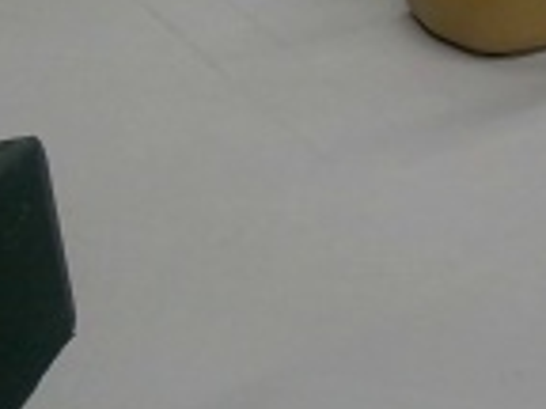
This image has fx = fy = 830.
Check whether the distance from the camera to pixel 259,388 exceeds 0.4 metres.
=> no
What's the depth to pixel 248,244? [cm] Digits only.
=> 22.0
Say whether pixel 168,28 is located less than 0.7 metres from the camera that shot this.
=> yes
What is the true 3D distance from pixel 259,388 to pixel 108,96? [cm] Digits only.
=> 13.7
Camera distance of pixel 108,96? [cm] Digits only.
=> 28.4
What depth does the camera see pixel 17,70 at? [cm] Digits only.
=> 29.8
